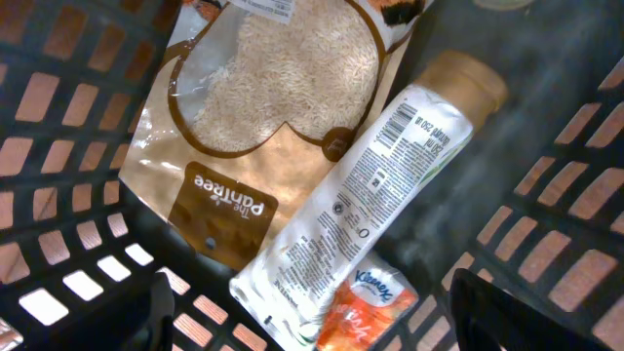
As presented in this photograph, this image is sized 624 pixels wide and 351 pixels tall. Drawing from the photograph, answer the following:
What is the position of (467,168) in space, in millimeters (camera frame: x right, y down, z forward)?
(103, -5, 210)

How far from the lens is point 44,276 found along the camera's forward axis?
17.7 cm

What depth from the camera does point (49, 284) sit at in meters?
0.18

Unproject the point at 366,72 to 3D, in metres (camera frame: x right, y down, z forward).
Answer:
(0.033, -0.066, 0.201)

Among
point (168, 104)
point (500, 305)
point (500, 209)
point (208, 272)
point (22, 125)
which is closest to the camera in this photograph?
point (500, 305)

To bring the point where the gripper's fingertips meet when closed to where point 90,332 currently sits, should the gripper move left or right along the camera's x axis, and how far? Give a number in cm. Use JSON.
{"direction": "left", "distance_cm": 4.3}

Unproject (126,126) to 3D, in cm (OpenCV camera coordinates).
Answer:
(-12.5, -3.4, 21.0)

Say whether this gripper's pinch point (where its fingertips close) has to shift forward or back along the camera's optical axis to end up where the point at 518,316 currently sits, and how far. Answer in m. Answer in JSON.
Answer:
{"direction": "back", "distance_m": 0.026}

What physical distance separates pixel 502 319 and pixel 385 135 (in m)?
0.12

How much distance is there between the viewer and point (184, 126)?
222 millimetres

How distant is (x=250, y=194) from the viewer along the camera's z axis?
0.732ft

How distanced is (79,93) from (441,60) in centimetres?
19.8

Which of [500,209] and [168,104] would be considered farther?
[168,104]

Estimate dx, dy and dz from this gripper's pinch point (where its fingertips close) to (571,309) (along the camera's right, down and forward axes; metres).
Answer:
(0.100, 0.017, 0.024)

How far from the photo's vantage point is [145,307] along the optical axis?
7.9 cm

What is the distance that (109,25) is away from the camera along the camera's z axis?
0.16 metres

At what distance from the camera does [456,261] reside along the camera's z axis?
0.669ft

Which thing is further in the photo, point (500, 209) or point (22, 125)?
point (500, 209)

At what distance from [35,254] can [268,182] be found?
139mm

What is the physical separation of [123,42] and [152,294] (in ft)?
0.50

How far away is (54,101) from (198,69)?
0.274ft

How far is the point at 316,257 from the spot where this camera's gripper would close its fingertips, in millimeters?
100

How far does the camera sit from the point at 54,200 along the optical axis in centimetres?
18.7

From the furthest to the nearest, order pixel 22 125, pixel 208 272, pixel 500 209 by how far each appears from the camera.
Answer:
pixel 208 272, pixel 500 209, pixel 22 125

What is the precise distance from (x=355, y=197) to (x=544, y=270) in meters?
0.10

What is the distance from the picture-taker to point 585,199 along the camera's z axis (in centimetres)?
14.3

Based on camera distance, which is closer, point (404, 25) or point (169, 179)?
point (404, 25)
